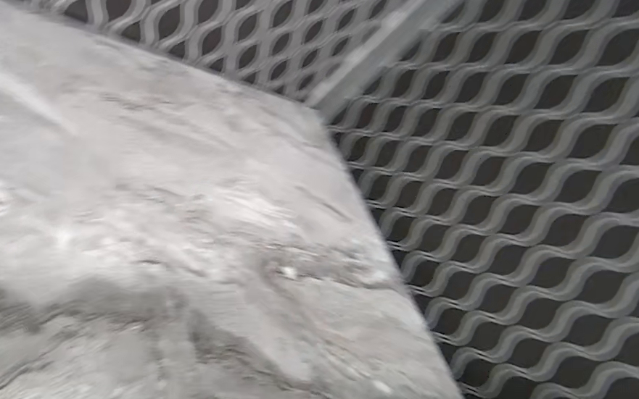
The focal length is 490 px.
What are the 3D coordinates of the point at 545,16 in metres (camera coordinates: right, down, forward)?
(0.307, -0.241, 0.839)

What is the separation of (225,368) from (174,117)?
30.1 cm

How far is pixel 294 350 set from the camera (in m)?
0.528

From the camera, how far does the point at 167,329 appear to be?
0.405 metres

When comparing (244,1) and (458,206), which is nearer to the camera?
(244,1)

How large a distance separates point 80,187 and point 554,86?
685 mm

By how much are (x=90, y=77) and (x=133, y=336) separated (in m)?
0.282

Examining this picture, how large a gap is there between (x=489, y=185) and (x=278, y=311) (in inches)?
17.49

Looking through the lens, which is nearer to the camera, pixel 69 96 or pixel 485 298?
pixel 69 96

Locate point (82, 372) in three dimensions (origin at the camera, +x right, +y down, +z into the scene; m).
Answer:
(-0.174, 0.119, 0.318)

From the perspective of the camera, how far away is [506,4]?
87.0 cm

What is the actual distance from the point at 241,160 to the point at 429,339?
1.309 ft

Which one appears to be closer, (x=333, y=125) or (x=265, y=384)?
(x=265, y=384)

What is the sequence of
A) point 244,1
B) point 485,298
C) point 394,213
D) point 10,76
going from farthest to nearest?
point 394,213 > point 485,298 > point 244,1 > point 10,76

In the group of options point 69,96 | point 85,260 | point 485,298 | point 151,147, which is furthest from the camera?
point 485,298

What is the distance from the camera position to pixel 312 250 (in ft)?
2.221

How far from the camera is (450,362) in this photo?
846mm

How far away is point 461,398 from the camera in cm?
77.7

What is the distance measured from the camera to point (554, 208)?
79.5 cm

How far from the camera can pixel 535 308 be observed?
79.1 cm

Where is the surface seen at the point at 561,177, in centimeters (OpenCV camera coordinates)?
(32.2, -2.2, 79.7)

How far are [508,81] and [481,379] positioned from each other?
1.411ft

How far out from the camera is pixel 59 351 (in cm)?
31.3
